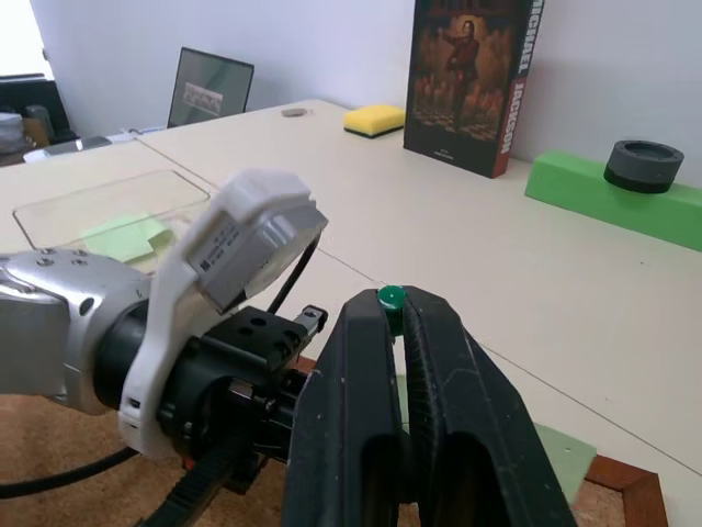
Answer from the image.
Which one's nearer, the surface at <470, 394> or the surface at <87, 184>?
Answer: The surface at <470, 394>.
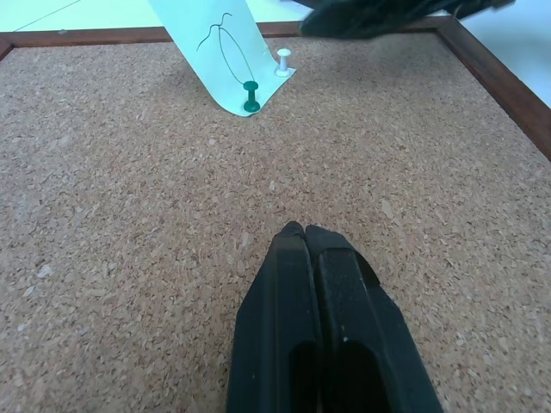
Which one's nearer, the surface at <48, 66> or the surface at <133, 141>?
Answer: The surface at <133, 141>.
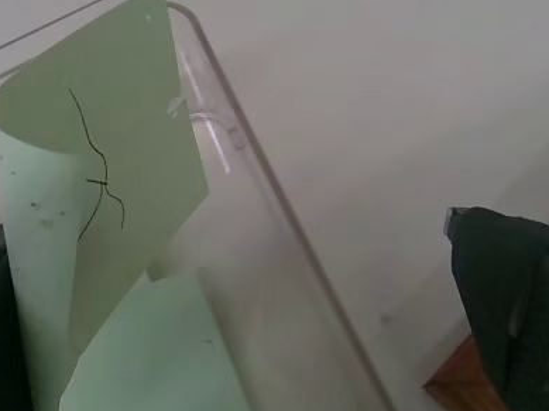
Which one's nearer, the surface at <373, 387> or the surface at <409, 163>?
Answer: The surface at <373, 387>.
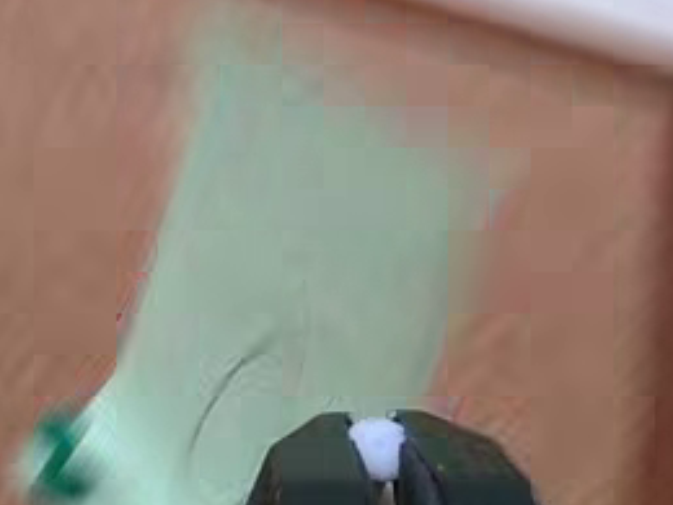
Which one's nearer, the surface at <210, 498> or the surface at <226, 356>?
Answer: The surface at <210, 498>.
